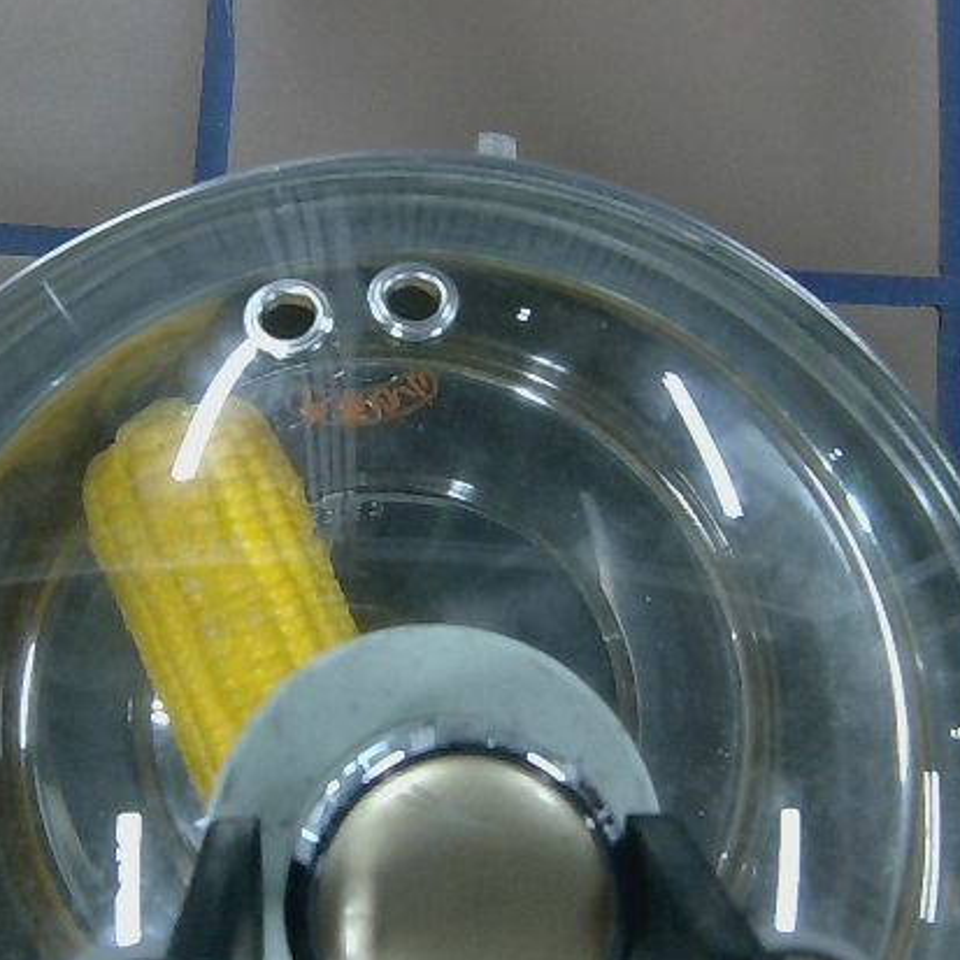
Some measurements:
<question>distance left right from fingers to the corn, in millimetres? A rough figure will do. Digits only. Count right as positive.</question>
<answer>-42</answer>
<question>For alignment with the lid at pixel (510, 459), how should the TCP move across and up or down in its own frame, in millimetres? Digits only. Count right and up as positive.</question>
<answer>(+24, +52)</answer>
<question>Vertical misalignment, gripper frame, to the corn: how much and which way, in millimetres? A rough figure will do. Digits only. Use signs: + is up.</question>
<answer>+32</answer>
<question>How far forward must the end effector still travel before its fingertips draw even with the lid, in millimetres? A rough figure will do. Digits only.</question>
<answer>104</answer>
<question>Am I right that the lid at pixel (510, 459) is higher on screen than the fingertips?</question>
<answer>yes</answer>
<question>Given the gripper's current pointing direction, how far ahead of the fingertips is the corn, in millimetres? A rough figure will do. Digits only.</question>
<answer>76</answer>
